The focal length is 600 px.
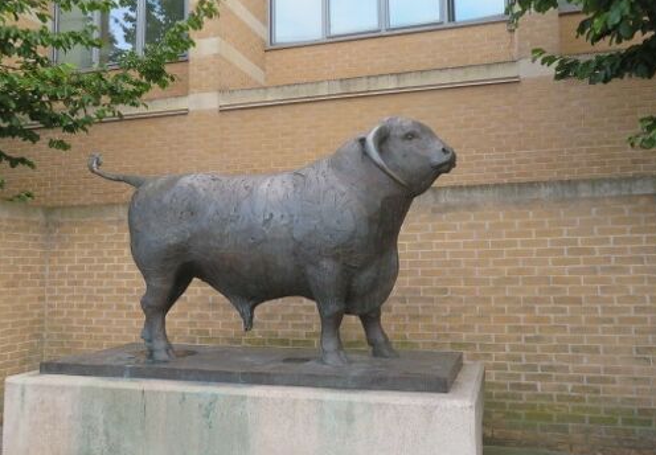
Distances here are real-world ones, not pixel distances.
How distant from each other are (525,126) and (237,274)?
467 cm

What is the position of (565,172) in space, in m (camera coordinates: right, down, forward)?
(2.78, -0.64, 7.07)

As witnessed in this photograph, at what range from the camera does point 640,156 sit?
22.3 ft

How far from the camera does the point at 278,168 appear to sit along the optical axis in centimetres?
811

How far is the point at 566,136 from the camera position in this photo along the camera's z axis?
23.3 ft

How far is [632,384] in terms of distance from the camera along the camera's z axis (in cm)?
529

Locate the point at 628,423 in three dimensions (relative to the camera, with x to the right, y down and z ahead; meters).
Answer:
(2.60, 1.70, 5.28)

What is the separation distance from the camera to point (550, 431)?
547cm

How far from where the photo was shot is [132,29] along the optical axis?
32.8 ft

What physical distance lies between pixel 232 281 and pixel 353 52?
20.4 feet

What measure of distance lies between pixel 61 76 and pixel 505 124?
5040mm

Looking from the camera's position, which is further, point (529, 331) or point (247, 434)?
point (529, 331)

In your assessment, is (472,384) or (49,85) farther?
(49,85)

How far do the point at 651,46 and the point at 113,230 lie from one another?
18.4 feet

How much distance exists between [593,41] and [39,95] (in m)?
5.35

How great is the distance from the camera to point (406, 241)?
593 centimetres

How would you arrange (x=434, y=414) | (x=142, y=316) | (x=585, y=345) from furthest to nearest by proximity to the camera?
(x=142, y=316) > (x=585, y=345) > (x=434, y=414)

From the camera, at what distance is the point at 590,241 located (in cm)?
544

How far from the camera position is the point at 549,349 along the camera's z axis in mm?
5512

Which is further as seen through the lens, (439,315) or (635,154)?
(635,154)

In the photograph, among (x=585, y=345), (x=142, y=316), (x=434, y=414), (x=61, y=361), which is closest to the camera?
(x=434, y=414)

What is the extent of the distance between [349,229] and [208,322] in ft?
11.0

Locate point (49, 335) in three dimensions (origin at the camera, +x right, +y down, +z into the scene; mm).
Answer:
(-3227, 1248, 6977)
